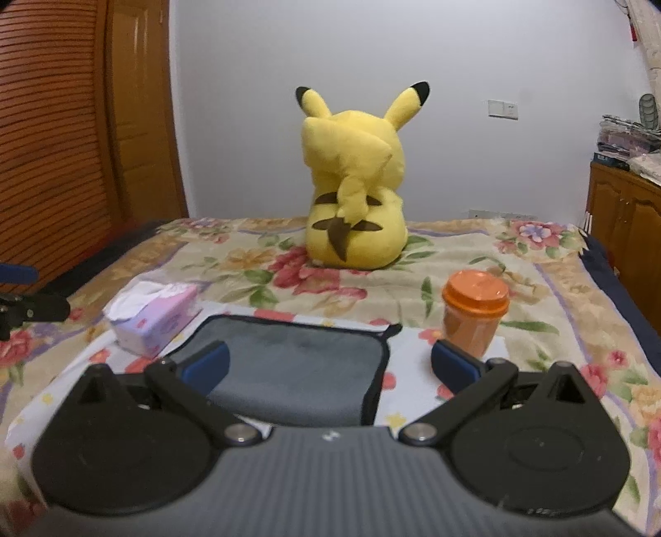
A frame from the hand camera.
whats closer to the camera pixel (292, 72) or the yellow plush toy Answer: yellow plush toy
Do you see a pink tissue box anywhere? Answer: yes
